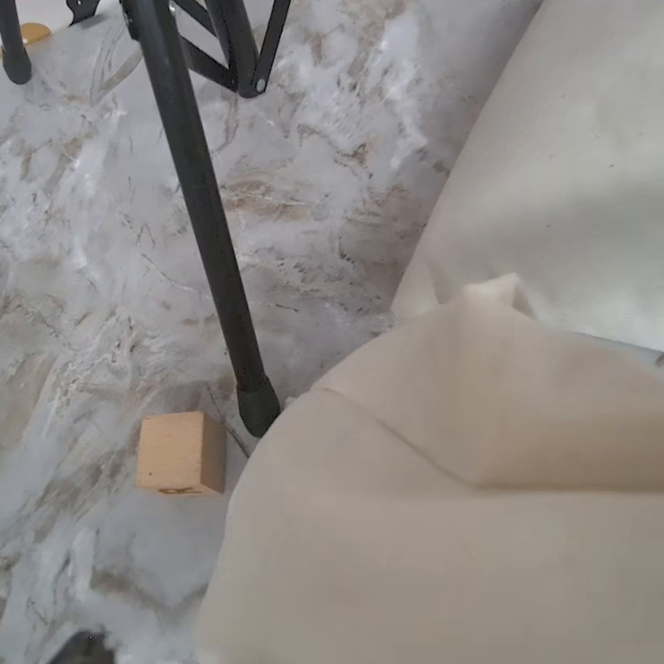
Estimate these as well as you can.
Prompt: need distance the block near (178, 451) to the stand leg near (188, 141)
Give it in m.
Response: 0.118 m.

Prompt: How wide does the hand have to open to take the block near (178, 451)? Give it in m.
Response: 0.039 m.

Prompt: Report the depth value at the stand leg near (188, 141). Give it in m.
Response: 0.172 m.

